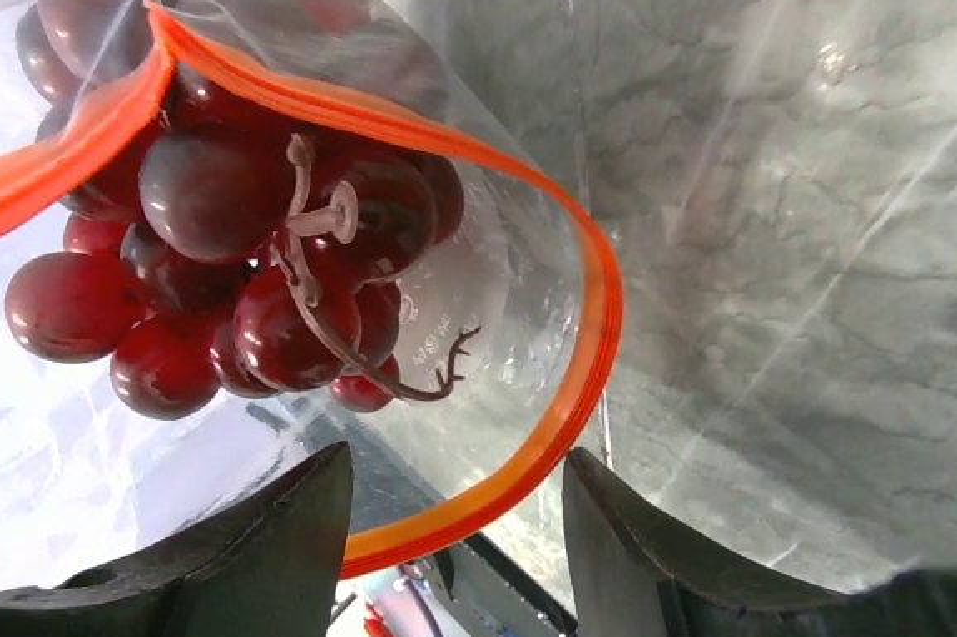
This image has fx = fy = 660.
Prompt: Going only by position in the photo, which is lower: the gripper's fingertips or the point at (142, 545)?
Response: The point at (142, 545) is lower in the photo.

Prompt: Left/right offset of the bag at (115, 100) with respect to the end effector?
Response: Something like 0.053 meters to the left.

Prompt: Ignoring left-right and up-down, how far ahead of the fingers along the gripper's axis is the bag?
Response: Close to 0.020 meters.

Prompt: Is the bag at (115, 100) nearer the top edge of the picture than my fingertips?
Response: Yes.

